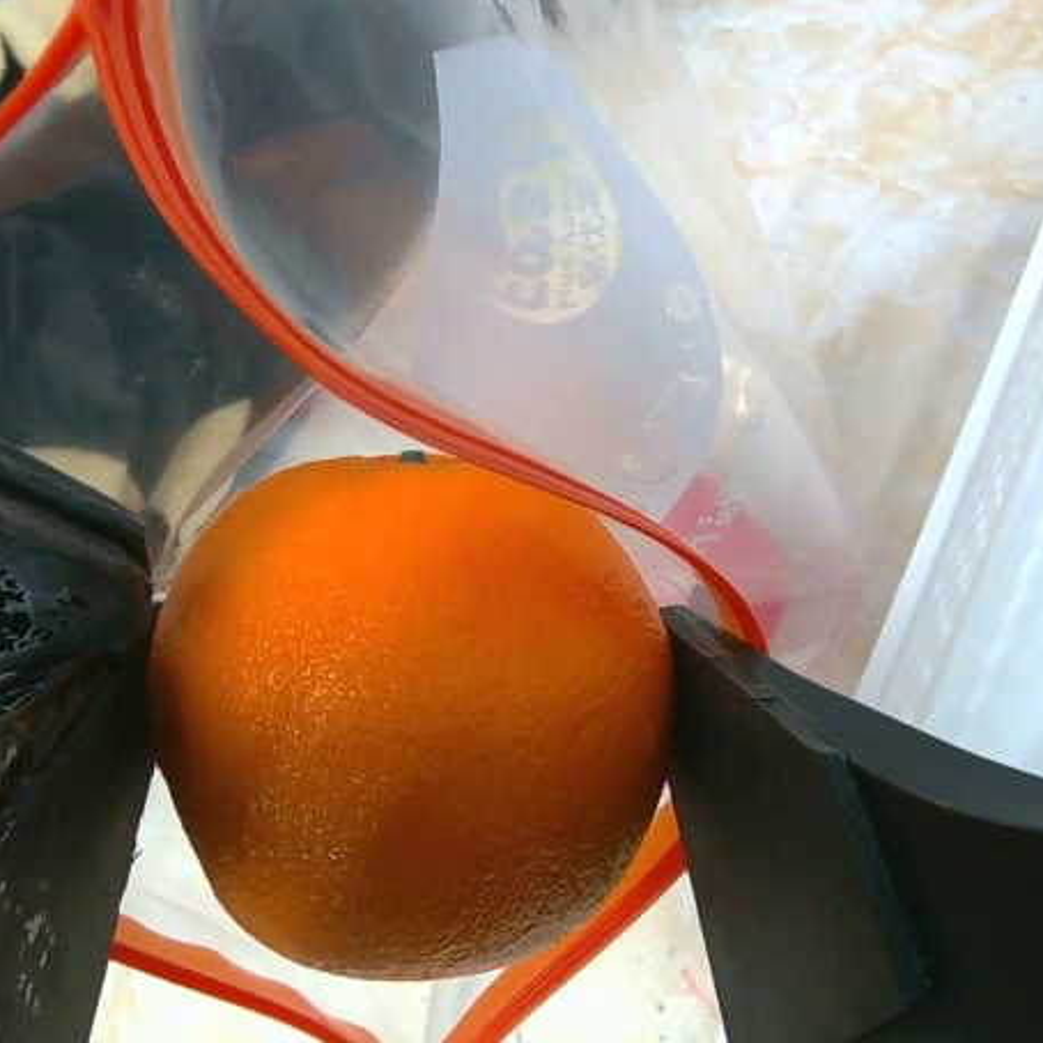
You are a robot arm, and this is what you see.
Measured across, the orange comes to 6.8 cm.
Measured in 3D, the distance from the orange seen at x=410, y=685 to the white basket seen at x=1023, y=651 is 25.4 cm.
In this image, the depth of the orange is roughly 10.2 cm.
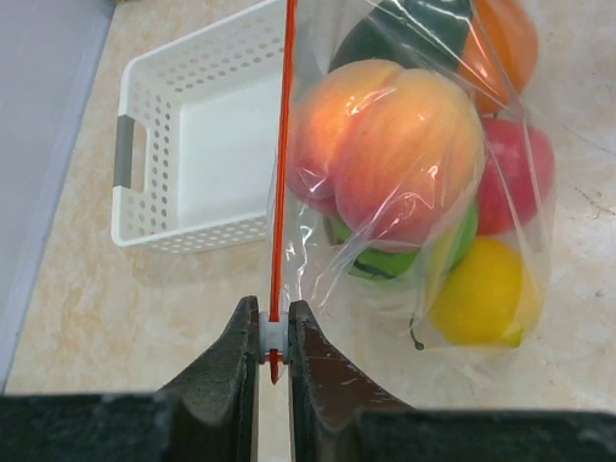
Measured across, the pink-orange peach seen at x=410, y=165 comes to 5.0 cm.
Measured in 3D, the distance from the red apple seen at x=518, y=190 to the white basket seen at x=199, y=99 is 40.3 cm.
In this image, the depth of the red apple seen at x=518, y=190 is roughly 23.8 cm.
